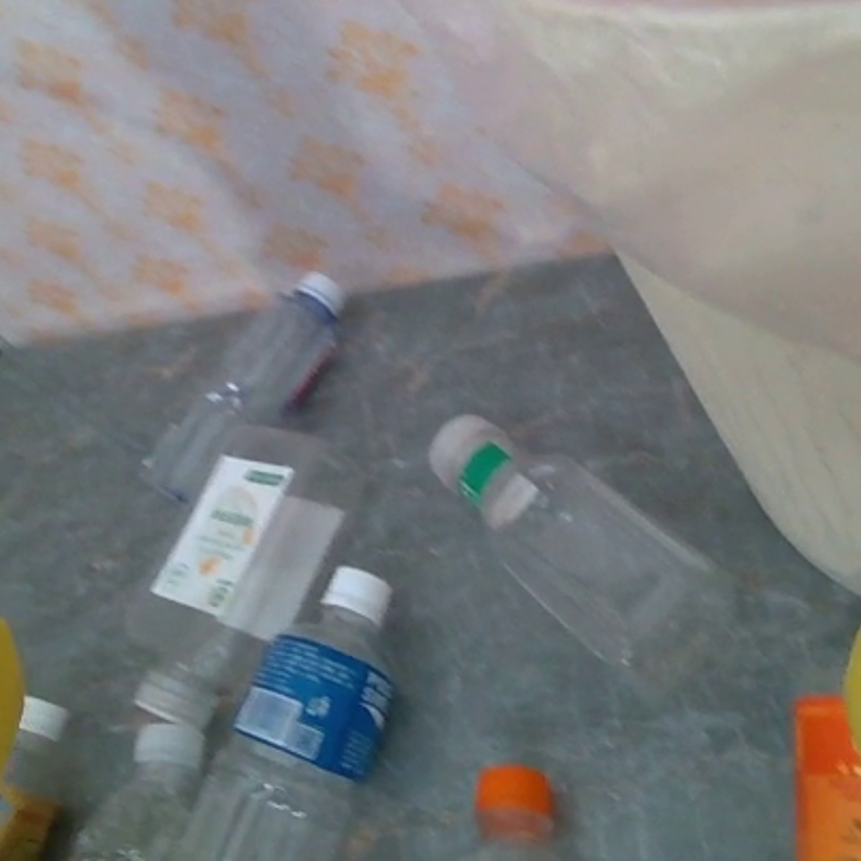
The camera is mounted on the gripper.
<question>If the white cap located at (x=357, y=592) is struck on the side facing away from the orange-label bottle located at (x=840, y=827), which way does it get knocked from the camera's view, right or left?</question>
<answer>Right.</answer>
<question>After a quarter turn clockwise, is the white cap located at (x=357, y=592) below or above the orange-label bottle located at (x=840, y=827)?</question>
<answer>Above.</answer>
